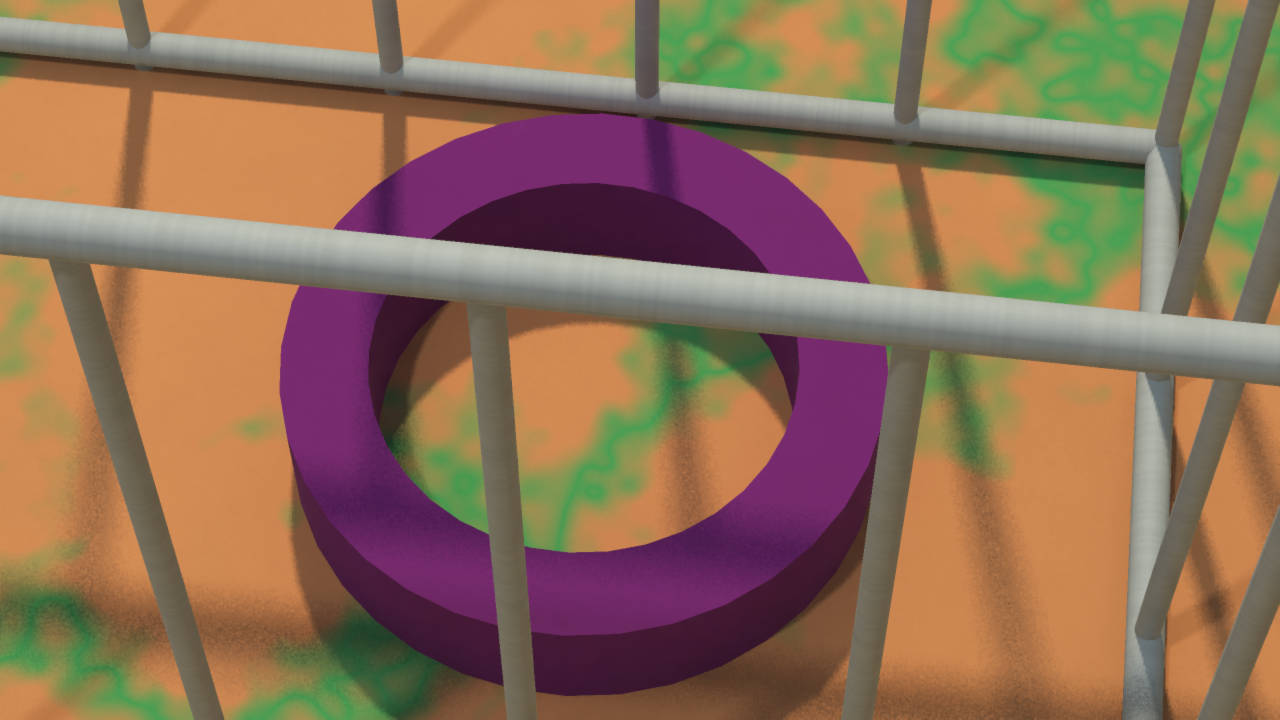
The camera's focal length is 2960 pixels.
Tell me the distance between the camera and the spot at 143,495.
397 millimeters

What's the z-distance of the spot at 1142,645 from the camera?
511 millimeters

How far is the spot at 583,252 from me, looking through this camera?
561 millimeters

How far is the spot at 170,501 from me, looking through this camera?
535 millimeters

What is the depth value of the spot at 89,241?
342 millimeters

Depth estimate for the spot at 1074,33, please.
589 millimeters

